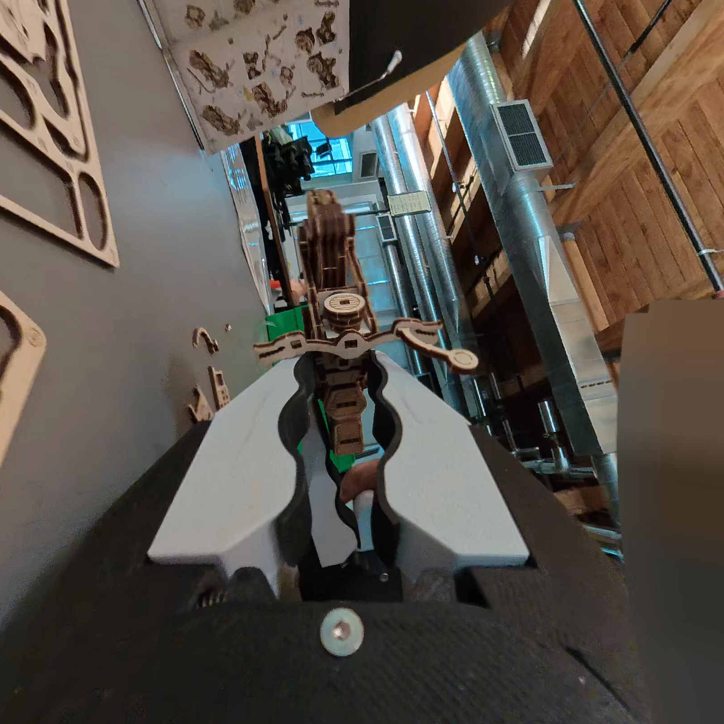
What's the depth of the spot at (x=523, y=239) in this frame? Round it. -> roughly 305 centimetres
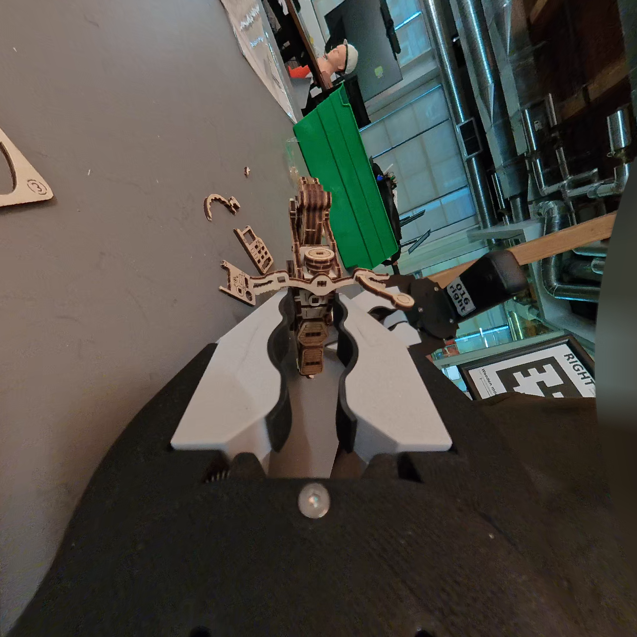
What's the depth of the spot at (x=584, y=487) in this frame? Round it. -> roughly 20 centimetres
